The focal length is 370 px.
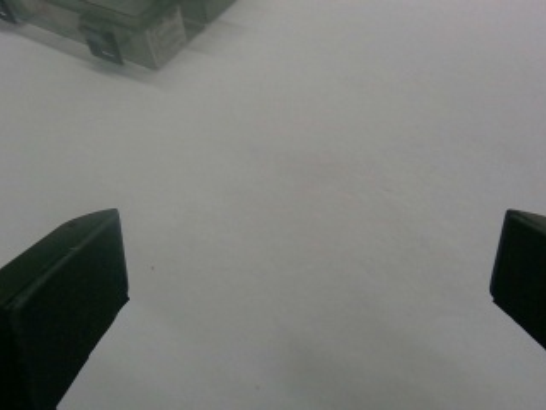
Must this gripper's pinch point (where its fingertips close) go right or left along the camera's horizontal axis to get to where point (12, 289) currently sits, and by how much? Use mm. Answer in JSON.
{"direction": "left", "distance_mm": 50}

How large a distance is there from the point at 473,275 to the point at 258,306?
10.1 cm

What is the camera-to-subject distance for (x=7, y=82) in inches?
10.36

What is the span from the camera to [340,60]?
262 millimetres

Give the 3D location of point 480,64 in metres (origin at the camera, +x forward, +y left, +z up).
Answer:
(0.254, -0.143, 0.097)

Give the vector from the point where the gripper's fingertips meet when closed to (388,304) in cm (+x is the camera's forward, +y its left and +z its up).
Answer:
(5.5, -4.3, -3.9)

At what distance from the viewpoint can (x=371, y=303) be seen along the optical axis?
0.550 ft

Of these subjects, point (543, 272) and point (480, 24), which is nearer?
point (543, 272)

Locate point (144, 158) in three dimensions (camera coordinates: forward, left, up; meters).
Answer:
(0.219, 0.076, 0.028)

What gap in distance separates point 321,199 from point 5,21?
11.75 inches

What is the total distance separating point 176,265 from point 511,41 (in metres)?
0.278

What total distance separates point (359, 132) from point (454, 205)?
6.9cm

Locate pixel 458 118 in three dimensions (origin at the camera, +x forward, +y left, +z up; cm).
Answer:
(22.7, -11.4, 5.3)

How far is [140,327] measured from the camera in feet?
0.544

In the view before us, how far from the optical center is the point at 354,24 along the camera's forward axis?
0.284 meters

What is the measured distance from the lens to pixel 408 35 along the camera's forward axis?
276 mm

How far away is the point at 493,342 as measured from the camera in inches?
6.19

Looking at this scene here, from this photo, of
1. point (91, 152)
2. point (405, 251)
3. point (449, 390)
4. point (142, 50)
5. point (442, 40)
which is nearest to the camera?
point (449, 390)

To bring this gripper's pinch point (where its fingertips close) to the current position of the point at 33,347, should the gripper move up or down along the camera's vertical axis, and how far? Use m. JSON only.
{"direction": "down", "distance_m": 0.016}

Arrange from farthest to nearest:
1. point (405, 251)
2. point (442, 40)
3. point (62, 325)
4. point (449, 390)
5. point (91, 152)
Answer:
point (442, 40)
point (91, 152)
point (405, 251)
point (449, 390)
point (62, 325)

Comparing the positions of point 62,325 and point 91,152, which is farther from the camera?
point 91,152

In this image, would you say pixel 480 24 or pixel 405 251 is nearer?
pixel 405 251

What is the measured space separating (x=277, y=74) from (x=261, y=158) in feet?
0.248

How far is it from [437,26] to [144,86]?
0.728ft

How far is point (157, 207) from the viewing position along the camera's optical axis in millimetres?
199

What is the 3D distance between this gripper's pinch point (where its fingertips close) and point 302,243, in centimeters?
7.4

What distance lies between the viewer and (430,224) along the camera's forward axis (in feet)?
0.618
